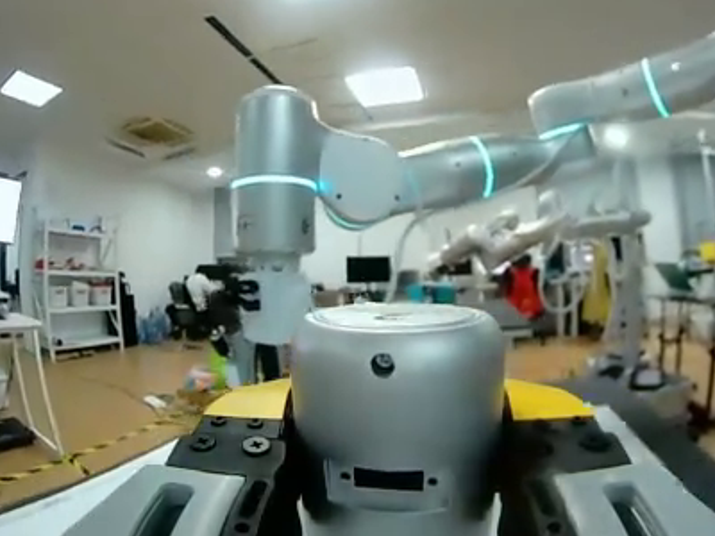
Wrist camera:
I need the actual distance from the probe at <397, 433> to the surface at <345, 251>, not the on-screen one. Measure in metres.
5.01 metres.

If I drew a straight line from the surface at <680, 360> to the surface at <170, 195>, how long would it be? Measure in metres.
6.14 metres.

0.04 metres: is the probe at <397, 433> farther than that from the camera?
Yes.

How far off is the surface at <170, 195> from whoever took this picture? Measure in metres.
5.09 metres.

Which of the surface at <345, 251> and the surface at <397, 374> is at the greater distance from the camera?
The surface at <345, 251>.

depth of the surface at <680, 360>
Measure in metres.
1.79 metres.

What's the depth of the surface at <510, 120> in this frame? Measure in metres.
3.67 metres.

